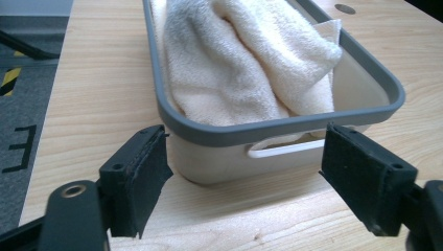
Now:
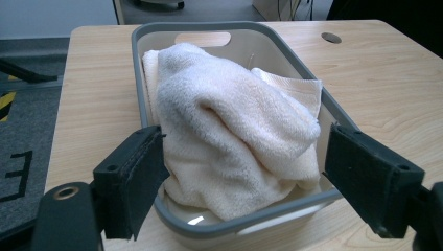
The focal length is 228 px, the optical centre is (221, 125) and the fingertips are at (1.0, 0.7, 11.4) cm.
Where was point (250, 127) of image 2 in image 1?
[266, 38]
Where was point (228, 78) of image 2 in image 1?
out of view
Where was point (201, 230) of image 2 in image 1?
[211, 130]
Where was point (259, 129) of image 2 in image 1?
[276, 44]
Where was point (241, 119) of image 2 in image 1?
[258, 27]
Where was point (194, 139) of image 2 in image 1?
[204, 59]
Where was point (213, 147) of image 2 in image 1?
[225, 64]
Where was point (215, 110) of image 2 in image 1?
[230, 13]
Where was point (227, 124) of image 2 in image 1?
[241, 33]
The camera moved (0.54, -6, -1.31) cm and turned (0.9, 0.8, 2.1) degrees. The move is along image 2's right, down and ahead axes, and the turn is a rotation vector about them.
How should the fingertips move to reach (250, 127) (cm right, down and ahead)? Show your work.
Same point in image 1: (266, 38)
Lens distortion: small
Without the rotation = (266, 38) rotated by (-0.9, -0.8, -2.1) degrees = (259, 41)
Parallax in y = 41 − 127 = -86 px
Pixels from centre = 41 − 125 = -84 px
Depth = (focal length × move down − pixels from centre × move ahead) / parallax = (228 × (-6) − (-84) × (-1.31)) / (-86) = (-1368 − 110.04) / (-86) = -1478.04 / (-86) = 17.2 cm
Right of the camera = (x − centre x) × depth / focal length = (250 − 221) × 17.2 / 228 = 2.2 cm
Down from the camera = (y − centre y) × depth / focal length = (127 − 125) × 17.2 / 228 = 0.2 cm
From the fingertips = (right, down, depth) − fingertips = (2.2, 0.2, 17.2) − (1.0, 0.7, 11.4) = (1.2, -0.5, 5.8) cm
Would closing now pinch that exact spot? no
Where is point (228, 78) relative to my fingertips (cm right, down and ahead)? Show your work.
Same point in image 1: out of view, so can't triangulate
Depth ≈ 17.3 cm
Right of the camera = (x − centre x) × depth / focal length = (228 − 221) × 17.3 / 228 = 0.5 cm
Down from the camera = (y − centre y) × depth / focal length = (78 − 125) × 17.3 / 228 = -3.6 cm
From the fingertips = (right, down, depth) − fingertips = (0.5, -3.6, 17.3) − (1.0, 0.7, 11.4) = (-0.5, -4.3, 5.9) cm
Would closing now pinch that exact spot? no
